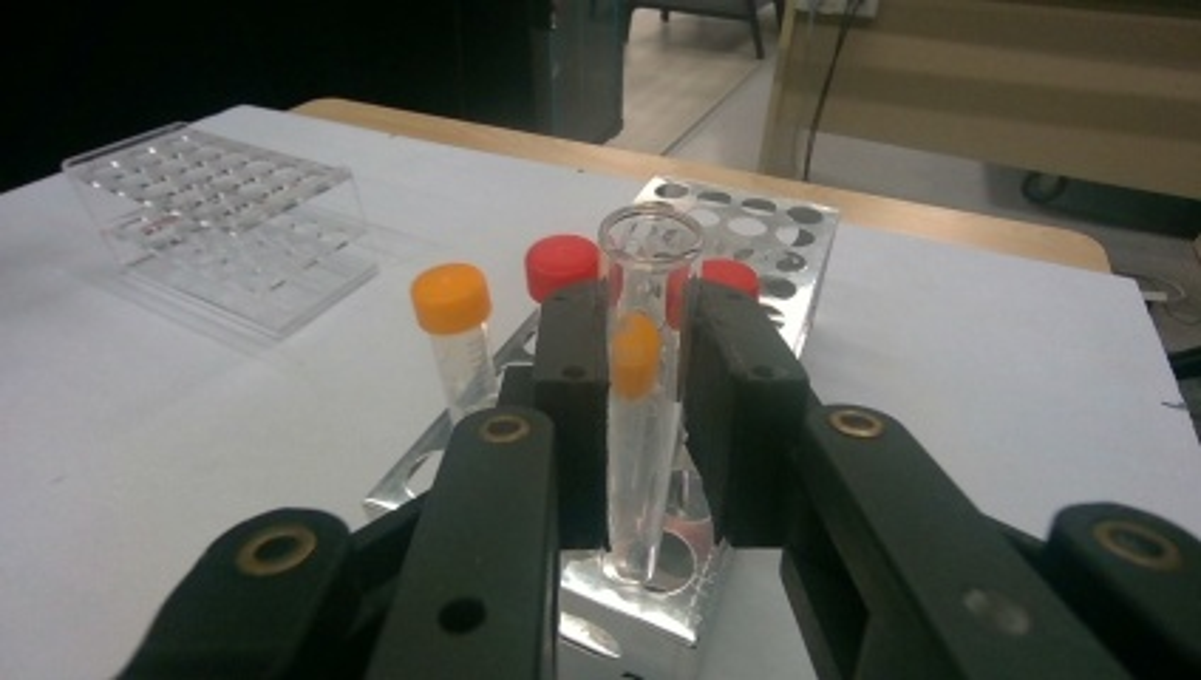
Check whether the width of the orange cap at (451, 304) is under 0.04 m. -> yes
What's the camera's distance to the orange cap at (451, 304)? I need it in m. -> 0.164
